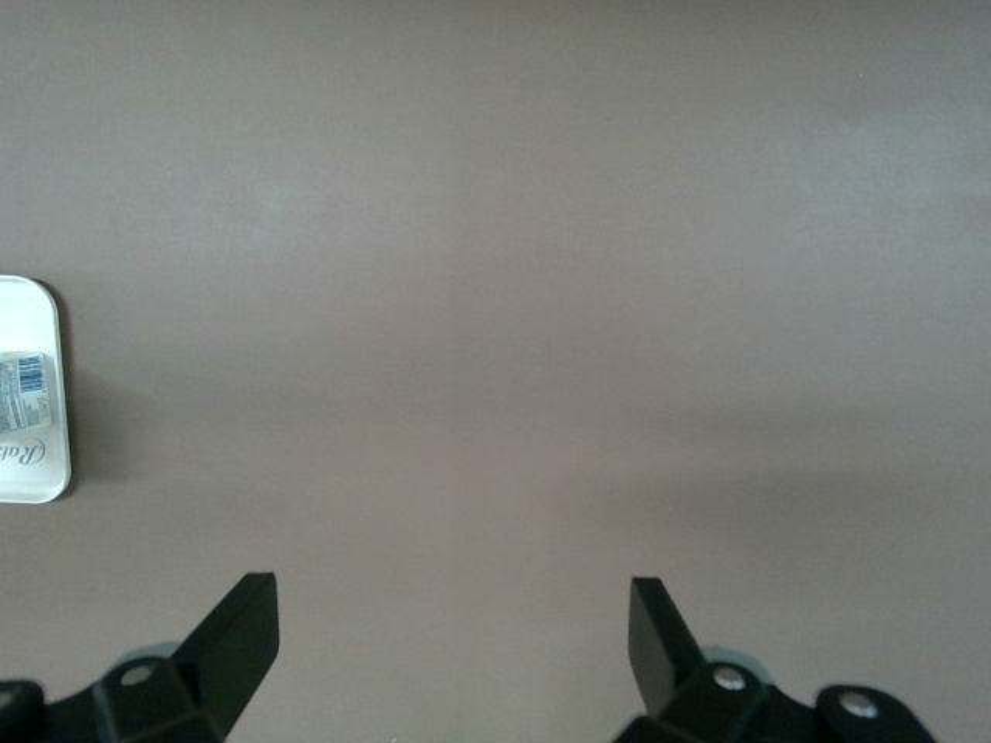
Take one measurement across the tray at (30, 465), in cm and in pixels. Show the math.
True size: about 21.8 cm
Edges: (35, 282), (35, 503)
Size in pixels = 503 - 282 = 221 px
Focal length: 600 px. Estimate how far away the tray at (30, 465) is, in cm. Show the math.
Depth = focal length * true size / size in pixels = 600 * 21.8 / 221 = 59.2 cm
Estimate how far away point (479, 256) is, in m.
0.548
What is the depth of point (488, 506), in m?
0.586
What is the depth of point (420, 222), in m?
0.545
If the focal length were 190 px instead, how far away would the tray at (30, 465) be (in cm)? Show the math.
Depth = focal length * true size / size in pixels = 190 * 21.8 / 221 = 18.7 cm
